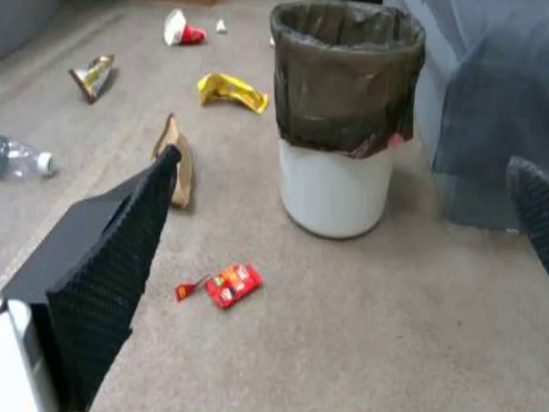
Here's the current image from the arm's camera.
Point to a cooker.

This photo doesn't show any cooker.

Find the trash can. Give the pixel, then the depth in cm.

340,120, 54.9 centimeters

